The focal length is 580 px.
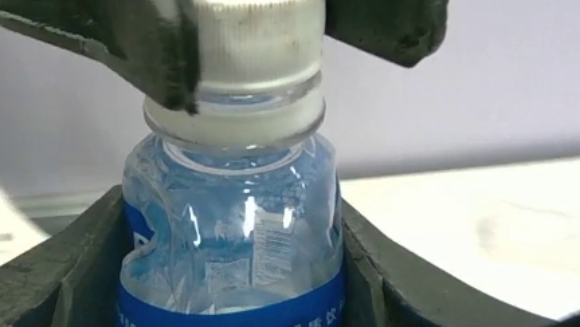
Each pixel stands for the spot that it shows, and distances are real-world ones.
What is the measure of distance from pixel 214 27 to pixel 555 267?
768mm

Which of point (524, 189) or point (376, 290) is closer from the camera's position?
point (376, 290)

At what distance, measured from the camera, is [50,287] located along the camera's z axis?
0.083m

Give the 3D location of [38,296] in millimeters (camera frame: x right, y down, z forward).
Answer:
(-34, 18, 78)

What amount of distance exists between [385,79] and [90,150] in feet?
1.282

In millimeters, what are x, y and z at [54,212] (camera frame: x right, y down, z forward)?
(-338, 70, 813)

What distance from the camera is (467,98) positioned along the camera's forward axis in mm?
772

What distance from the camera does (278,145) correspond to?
97 millimetres

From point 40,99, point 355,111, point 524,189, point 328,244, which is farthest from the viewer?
point 524,189

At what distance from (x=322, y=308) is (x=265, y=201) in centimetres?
2.2

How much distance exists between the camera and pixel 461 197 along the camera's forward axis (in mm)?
827

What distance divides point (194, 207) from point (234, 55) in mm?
28

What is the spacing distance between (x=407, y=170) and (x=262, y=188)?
0.783 meters

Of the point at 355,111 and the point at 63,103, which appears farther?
the point at 355,111

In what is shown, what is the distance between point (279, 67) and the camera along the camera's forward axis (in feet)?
0.293

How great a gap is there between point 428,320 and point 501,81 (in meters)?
0.740

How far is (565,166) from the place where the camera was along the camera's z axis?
86.3cm

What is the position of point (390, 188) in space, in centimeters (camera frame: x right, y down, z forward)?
(13.8, 3.4, 83.9)

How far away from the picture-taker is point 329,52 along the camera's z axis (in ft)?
2.233

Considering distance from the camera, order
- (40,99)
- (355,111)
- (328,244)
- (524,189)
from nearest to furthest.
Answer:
1. (328,244)
2. (40,99)
3. (355,111)
4. (524,189)

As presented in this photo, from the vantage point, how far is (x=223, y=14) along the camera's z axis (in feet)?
0.271

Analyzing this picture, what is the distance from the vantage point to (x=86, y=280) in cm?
9.4
